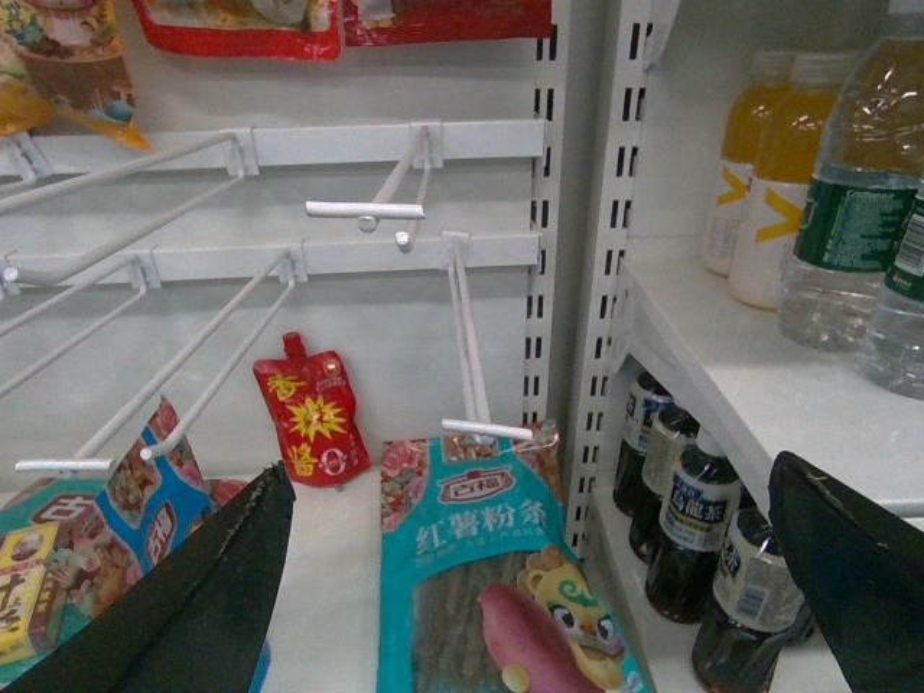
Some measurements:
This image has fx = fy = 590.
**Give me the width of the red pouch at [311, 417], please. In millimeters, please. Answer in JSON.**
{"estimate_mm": 88}

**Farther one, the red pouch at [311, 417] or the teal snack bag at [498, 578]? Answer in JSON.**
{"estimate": "red pouch"}

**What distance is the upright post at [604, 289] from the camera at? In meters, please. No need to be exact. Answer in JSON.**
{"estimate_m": 0.59}

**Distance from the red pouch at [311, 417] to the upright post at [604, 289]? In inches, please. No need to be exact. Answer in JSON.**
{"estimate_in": 13}

